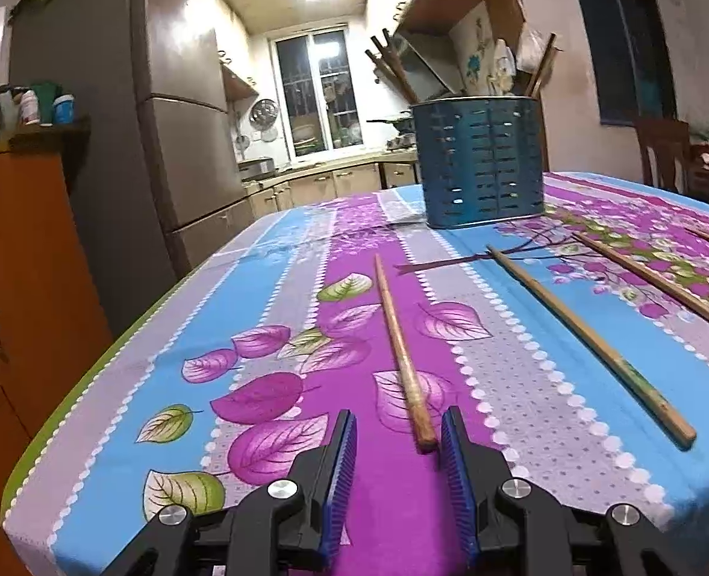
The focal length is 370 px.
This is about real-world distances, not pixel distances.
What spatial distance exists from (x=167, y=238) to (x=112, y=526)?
0.86 metres

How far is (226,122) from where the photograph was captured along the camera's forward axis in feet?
4.00

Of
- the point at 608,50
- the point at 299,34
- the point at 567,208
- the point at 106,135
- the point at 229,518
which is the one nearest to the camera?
the point at 229,518

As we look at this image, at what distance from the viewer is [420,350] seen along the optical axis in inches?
7.15

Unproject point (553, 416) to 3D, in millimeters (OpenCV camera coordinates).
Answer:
(74, 47, 118)

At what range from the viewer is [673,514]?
6.2 centimetres

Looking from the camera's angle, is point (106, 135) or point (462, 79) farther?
point (462, 79)

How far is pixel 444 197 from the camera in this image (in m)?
0.38

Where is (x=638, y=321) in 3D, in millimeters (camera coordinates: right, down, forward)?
(153, 15, 158)

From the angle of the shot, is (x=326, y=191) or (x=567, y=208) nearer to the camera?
(x=567, y=208)

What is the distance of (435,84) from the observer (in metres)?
2.28

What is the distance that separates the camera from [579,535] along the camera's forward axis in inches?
2.12

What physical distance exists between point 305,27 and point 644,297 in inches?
154.28

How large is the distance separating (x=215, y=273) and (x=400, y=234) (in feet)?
0.72

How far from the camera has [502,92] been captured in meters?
1.53

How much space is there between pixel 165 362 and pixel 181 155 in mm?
826

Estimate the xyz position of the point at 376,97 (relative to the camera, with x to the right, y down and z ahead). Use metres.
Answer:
(0.173, -1.889, 3.322)

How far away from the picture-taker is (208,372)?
205mm

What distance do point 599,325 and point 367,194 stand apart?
653 mm

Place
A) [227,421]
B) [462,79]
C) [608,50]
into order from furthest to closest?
[462,79] → [608,50] → [227,421]

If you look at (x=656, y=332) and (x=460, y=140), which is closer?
(x=656, y=332)

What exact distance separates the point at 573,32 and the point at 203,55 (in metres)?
1.62

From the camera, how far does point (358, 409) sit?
15.0 cm
